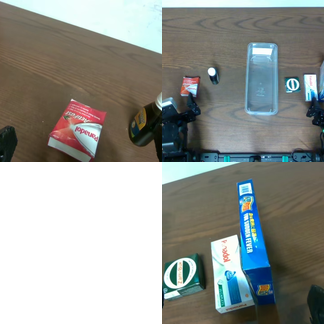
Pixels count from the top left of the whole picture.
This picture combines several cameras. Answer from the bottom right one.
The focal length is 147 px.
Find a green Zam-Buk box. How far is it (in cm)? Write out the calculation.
Location: (184, 276)
Opposite edges: (177, 259), (187, 294)
Size in the image = sqrt((187 - 177)**2 + (294 - 259)**2) = 36 px
Physical size ~ 6.2 cm
Depth = focal length * physical size / size in the image = 147 * 6.2 / 36 = 25.3 cm
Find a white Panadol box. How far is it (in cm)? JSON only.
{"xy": [229, 274], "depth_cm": 21.6}
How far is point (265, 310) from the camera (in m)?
0.20
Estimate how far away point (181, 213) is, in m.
0.40
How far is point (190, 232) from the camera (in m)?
0.34
